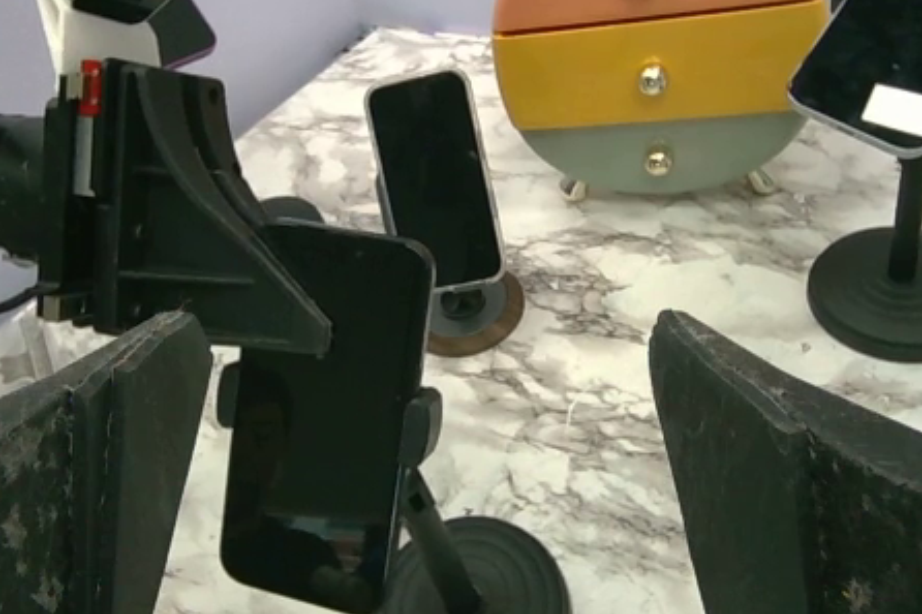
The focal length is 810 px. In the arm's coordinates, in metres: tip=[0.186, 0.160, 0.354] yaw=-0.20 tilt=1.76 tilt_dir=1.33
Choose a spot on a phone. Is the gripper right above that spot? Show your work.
Phone: at (910, 40)
Going straight down, the gripper lands: below the picture
Gap right in the picture ≈ 0.202 m
Gap up in the picture ≈ 0.250 m
Picture right, in the arm's axes = (cos(yaw), sin(yaw)) = (cos(-0.20), sin(-0.20)) = (0.980, -0.199)
Picture up, in the arm's axes = (-sin(yaw), cos(yaw)) = (0.199, 0.980)
Move = gap right · picture right + gap up · picture up = 0.202 · (0.980, -0.199) + 0.250 · (0.199, 0.980) = (0.248, 0.205) m
Target = tip + move = (0.186, 0.160) + (0.248, 0.205) = (0.434, 0.365) m
Length of the move = √(0.248² + 0.205²) = 0.322 m
Lined up (within 0.02 m)? 0.322 ≥ 0.02, so no
